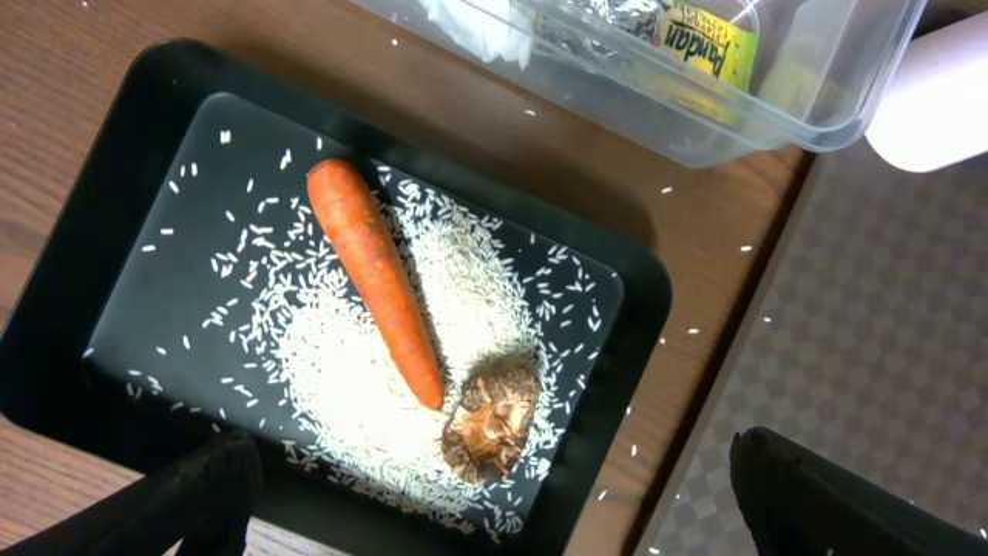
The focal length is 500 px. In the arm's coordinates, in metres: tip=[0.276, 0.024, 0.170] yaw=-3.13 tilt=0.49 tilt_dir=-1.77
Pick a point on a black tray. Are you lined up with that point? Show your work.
Black tray: at (64, 400)
Where the gripper would land: (458, 347)
Error right in the image: about -0.192 m
Error up in the image: about -0.025 m
Image right, in the arm's axes = (cos(yaw), sin(yaw)) = (cos(-3.13), sin(-3.13)) = (-1.000, -0.012)
Image up, in the arm's axes = (-sin(yaw), cos(yaw)) = (0.012, -1.000)
Move = error right * image right + error up * image up = -0.192 * (-1.000, -0.012) + (-0.025) * (0.012, -1.000) = (0.192, 0.027) m
Goal = tip + move = (0.276, 0.024) + (0.192, 0.027) = (0.468, 0.051) m
Length of the move = sqrt(0.192^2 + 0.027^2) = 0.194 m
Lined up (within 0.02 m)? 0.194 >= 0.02, so no
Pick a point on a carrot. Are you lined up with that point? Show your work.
Carrot: at (345, 207)
Where the gripper would land: (458, 347)
Error right in the image: about -0.056 m
Error up in the image: about 0.070 m
Image right, in the arm's axes = (cos(yaw), sin(yaw)) = (cos(-3.13), sin(-3.13)) = (-1.000, -0.012)
Image up, in the arm's axes = (-sin(yaw), cos(yaw)) = (0.012, -1.000)
Move = error right * image right + error up * image up = -0.056 * (-1.000, -0.012) + 0.070 * (0.012, -1.000) = (0.057, -0.069) m
Goal = tip + move = (0.276, 0.024) + (0.057, -0.069) = (0.333, -0.045) m
Length of the move = sqrt(0.057^2 + (-0.069)^2) = 0.089 m
Lined up (within 0.02 m)? 0.089 >= 0.02, so no
